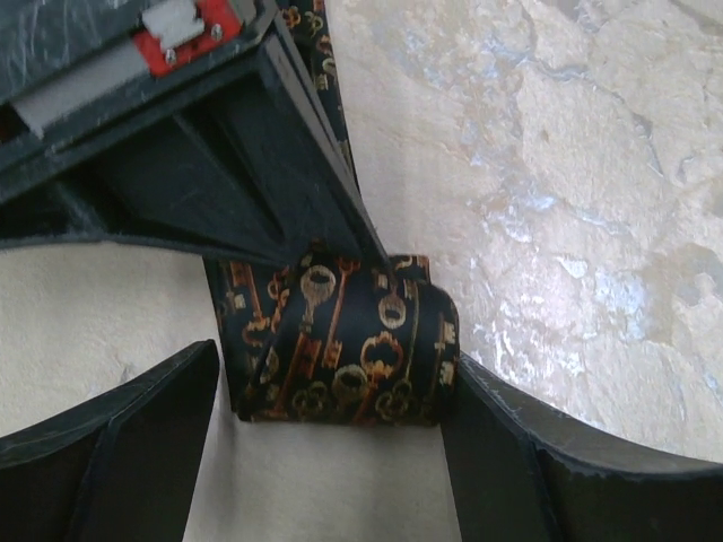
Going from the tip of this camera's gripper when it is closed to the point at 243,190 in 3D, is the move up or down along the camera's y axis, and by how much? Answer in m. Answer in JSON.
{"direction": "up", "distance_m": 0.045}

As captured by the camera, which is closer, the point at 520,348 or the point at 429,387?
the point at 429,387

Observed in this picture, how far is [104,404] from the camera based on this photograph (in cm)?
9.3

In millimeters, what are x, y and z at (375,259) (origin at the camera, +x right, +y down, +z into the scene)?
(4, -3, 139)

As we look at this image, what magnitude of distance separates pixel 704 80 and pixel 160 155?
0.647ft

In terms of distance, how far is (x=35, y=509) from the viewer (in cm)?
6.0

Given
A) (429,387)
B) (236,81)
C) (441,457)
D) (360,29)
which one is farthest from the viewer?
(360,29)

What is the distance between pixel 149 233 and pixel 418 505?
0.364 feet

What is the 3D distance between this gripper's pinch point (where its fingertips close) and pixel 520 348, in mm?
64

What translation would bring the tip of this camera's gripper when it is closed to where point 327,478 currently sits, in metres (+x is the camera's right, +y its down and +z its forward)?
(0.001, 0.039, 0.002)

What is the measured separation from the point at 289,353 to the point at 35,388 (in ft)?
0.319

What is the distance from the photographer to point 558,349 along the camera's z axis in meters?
0.160

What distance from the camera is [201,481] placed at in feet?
0.491

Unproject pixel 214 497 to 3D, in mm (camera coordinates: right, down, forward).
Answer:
(-46, 70, 148)

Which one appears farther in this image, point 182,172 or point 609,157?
point 609,157

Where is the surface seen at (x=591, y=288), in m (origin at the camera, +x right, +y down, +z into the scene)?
(0.077, 0.006, 0.165)

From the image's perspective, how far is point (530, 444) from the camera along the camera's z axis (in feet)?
0.251

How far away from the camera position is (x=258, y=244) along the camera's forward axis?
134mm

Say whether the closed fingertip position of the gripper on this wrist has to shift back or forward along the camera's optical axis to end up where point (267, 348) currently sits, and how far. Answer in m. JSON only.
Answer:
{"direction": "back", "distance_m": 0.019}

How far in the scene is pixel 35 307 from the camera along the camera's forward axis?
16.6 centimetres

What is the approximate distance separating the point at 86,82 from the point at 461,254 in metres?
0.121

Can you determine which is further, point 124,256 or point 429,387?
point 124,256

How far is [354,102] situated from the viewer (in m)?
0.187

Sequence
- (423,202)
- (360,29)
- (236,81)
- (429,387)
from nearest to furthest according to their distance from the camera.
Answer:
(236,81)
(429,387)
(423,202)
(360,29)

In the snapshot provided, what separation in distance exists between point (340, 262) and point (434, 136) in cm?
7.4

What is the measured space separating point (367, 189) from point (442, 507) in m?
0.108

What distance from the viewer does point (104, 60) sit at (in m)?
0.087
